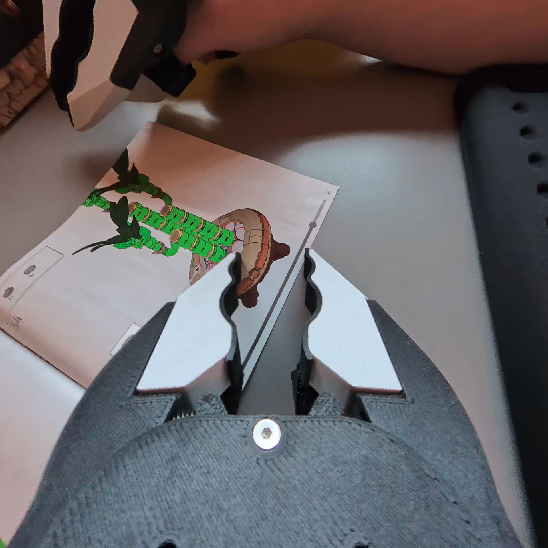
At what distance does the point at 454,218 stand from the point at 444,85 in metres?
0.121

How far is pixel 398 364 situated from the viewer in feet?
0.225

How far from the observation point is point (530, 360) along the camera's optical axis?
0.379 feet

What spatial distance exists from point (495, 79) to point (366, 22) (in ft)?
0.324

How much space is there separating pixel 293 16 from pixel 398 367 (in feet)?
0.697

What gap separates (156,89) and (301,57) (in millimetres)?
131

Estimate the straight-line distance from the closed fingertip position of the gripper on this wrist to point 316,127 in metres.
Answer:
0.114

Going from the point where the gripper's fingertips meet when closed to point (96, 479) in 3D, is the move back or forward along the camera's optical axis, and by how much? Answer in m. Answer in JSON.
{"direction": "back", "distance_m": 0.109}

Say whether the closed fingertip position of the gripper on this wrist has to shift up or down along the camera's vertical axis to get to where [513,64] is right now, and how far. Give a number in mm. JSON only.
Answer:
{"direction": "up", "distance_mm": 134}

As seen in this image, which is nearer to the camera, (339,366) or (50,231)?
(339,366)

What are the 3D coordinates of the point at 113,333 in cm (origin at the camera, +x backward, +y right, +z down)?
(-14.9, -10.4, 3.9)

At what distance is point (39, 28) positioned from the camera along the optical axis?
0.660 ft

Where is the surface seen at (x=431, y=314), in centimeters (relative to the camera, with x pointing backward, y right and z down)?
(-13.9, 9.5, 2.5)

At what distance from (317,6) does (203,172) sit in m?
0.128

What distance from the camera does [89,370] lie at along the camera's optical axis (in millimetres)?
143

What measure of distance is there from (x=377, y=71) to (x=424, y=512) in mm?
273

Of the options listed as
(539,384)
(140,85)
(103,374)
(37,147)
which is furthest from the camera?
(37,147)

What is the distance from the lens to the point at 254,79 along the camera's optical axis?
0.205 m

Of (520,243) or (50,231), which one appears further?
(50,231)

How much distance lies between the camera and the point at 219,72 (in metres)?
0.211

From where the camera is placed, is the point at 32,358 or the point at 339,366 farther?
the point at 32,358

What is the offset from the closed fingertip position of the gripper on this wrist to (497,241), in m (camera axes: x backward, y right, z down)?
(0.016, 0.133, -0.005)

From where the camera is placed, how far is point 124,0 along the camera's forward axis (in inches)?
4.77

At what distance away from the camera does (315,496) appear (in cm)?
4.2

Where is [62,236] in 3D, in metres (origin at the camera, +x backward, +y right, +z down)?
(-0.173, -0.160, -0.028)

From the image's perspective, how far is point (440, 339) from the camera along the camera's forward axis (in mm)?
134

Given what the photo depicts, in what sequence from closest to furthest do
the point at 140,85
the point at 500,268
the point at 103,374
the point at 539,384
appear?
the point at 103,374, the point at 539,384, the point at 500,268, the point at 140,85
